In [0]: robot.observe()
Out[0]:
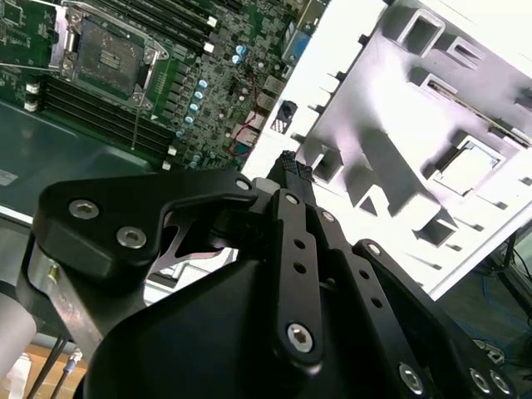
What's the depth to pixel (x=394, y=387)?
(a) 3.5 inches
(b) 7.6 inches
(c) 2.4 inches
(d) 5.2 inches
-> (c) 2.4 inches
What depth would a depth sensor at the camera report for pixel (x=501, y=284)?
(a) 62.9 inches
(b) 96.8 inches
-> (a) 62.9 inches
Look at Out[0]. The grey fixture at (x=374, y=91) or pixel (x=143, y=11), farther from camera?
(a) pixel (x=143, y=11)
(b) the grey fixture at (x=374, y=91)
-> (b) the grey fixture at (x=374, y=91)
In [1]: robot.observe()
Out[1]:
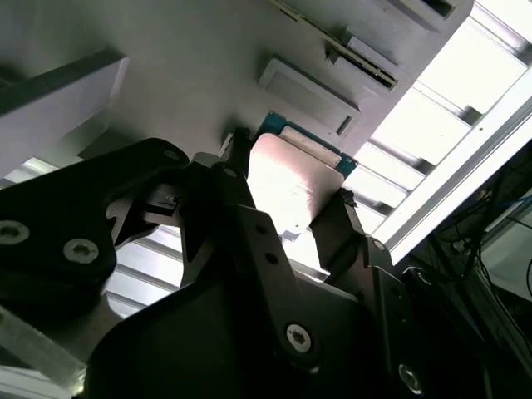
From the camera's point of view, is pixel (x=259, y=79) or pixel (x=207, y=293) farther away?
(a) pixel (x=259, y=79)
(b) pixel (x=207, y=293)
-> (a) pixel (x=259, y=79)
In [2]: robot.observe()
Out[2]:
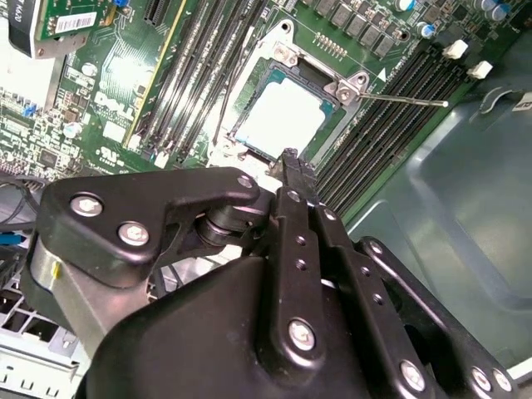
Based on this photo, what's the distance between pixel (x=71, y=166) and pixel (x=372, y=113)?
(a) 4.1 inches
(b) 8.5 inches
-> (b) 8.5 inches
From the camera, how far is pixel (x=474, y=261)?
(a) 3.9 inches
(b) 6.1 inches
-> (b) 6.1 inches
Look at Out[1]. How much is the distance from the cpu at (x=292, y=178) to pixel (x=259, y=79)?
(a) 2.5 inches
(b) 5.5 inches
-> (a) 2.5 inches
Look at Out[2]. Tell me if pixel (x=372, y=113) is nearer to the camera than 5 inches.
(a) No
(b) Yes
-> (a) No
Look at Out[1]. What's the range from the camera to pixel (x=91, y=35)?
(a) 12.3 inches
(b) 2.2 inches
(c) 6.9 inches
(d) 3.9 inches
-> (c) 6.9 inches
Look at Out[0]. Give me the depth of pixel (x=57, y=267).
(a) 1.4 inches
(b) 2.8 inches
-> (b) 2.8 inches
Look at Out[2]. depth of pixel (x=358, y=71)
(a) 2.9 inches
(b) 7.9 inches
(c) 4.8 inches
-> (b) 7.9 inches
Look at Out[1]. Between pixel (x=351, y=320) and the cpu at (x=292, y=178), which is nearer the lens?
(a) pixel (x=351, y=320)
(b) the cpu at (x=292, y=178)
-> (a) pixel (x=351, y=320)
